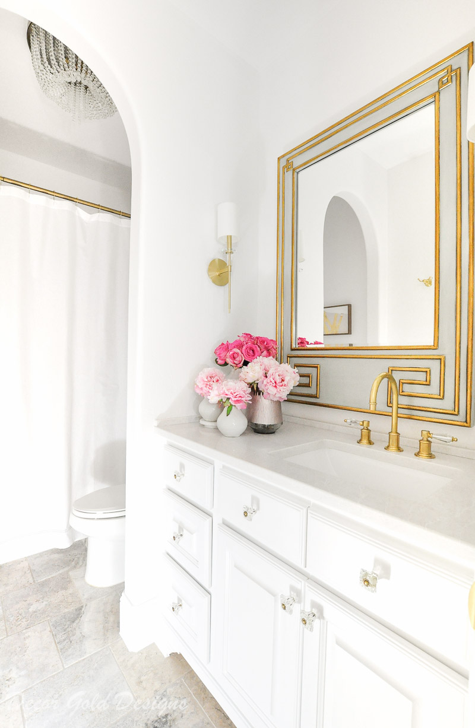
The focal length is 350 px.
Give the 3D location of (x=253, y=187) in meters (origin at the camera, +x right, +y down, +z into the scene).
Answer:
(0.08, -0.87, 1.70)

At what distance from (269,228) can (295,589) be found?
4.84ft

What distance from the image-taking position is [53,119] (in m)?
1.92

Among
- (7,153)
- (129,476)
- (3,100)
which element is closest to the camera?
(129,476)

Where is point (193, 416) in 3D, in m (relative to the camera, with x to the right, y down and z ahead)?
(-0.19, 0.22, 1.47)

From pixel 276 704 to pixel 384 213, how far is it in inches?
58.2

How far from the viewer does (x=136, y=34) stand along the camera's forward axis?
1295 mm

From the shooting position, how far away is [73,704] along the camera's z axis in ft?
3.72

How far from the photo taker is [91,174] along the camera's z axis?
2.39 meters

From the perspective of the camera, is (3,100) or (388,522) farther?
(3,100)

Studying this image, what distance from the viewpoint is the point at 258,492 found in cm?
92

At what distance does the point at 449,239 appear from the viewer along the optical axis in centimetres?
105

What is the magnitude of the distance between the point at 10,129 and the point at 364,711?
2880mm

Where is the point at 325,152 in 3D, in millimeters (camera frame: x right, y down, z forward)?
(356, -859, 1412)

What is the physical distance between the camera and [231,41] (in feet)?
5.13

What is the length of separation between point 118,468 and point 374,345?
181cm

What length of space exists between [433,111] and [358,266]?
501 millimetres

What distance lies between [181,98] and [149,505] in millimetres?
1648

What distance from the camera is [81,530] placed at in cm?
164

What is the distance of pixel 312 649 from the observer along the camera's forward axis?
0.78 meters

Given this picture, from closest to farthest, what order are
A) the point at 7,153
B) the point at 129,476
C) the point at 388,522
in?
the point at 388,522 < the point at 129,476 < the point at 7,153

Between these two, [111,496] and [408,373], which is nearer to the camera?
[408,373]

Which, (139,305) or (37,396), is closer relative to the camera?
(139,305)
